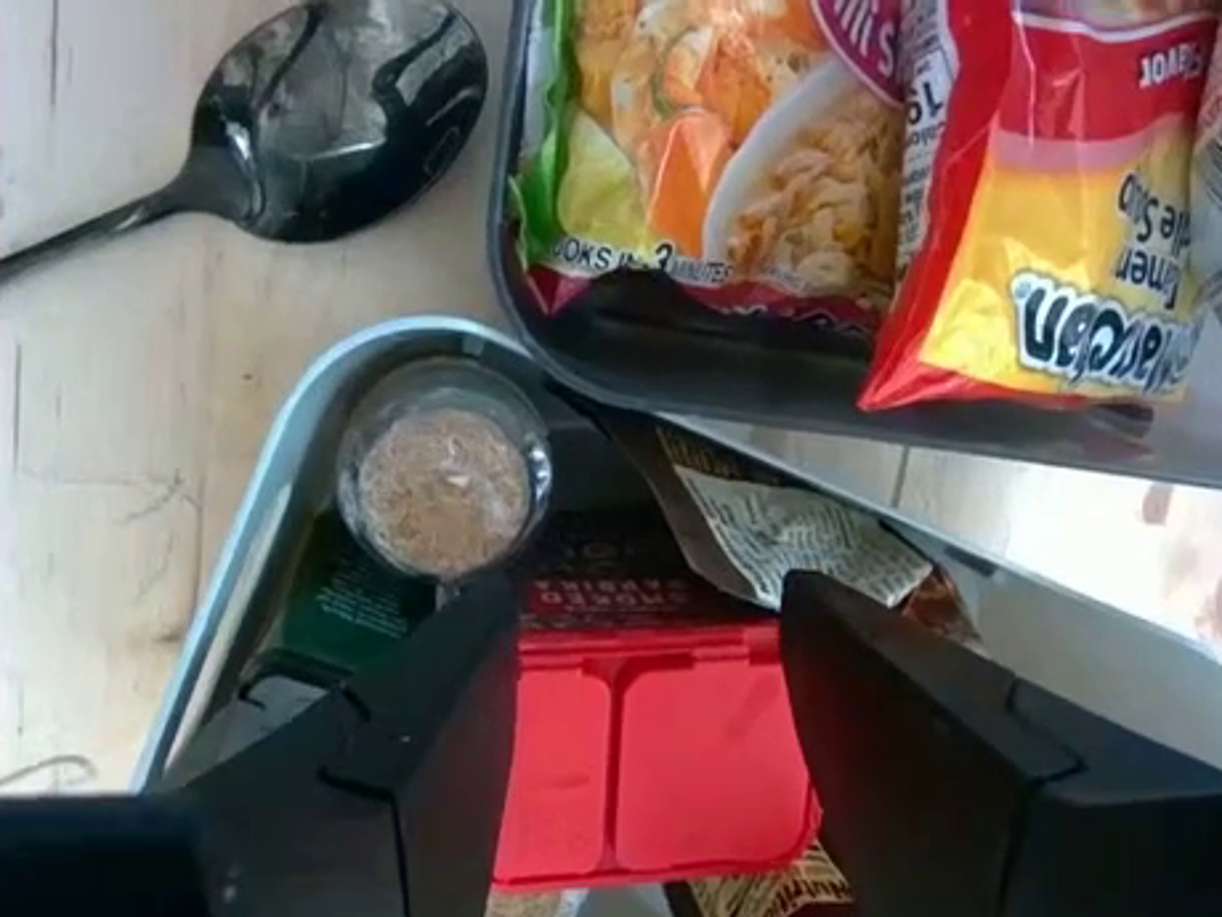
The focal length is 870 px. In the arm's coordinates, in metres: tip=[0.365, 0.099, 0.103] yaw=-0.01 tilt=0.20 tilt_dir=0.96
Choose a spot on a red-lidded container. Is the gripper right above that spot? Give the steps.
Red-lidded container: at (657, 785)
Where the gripper would land: (577, 464)
Error right in the image ~ 0.004 m
Error up in the image ~ -0.040 m
Image right, in the arm's axes = (cos(yaw), sin(yaw)) = (cos(-0.01), sin(-0.01)) = (1.000, -0.010)
Image up, in the arm's axes = (-sin(yaw), cos(yaw)) = (0.010, 1.000)
Move = error right * image right + error up * image up = 0.004 * (1.000, -0.010) + (-0.040) * (0.010, 1.000) = (0.004, -0.040) m
Target = tip + move = (0.365, 0.099) + (0.004, -0.040) = (0.369, 0.059) m
Distance to move = sqrt(0.004**2 + (-0.040)**2) = 0.040 m
Lined up (within 0.02 m)? 0.040 >= 0.02, so no
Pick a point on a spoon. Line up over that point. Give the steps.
Spoon: at (338, 104)
Where the gripper would land: (577, 464)
Error right in the image ~ -0.050 m
Error up in the image ~ 0.077 m
Image right, in the arm's axes = (cos(yaw), sin(yaw)) = (cos(-0.01), sin(-0.01)) = (1.000, -0.010)
Image up, in the arm's axes = (-sin(yaw), cos(yaw)) = (0.010, 1.000)
Move = error right * image right + error up * image up = -0.050 * (1.000, -0.010) + 0.077 * (0.010, 1.000) = (-0.049, 0.077) m
Target = tip + move = (0.365, 0.099) + (-0.049, 0.077) = (0.316, 0.176) m
Distance to move = sqrt((-0.049)**2 + 0.077**2) = 0.091 m
Already lined up (within 0.02 m)? 0.091 >= 0.02, so no
